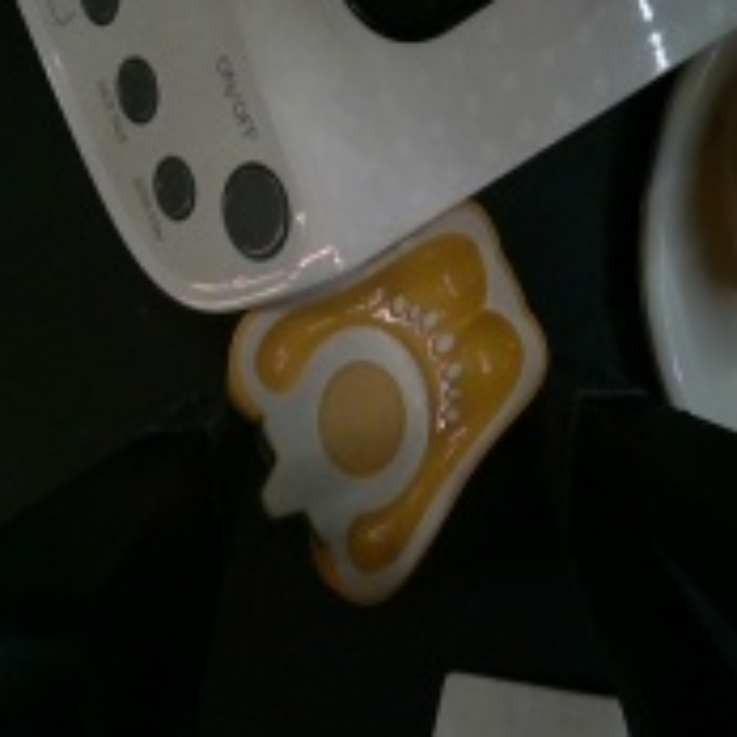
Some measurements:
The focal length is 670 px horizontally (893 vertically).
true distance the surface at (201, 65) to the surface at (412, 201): 4.1 centimetres
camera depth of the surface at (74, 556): 8.0 centimetres
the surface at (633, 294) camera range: 14.6 centimetres
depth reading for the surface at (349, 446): 12.5 centimetres
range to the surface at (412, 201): 11.3 centimetres
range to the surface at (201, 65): 11.3 centimetres
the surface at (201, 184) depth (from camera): 11.9 centimetres
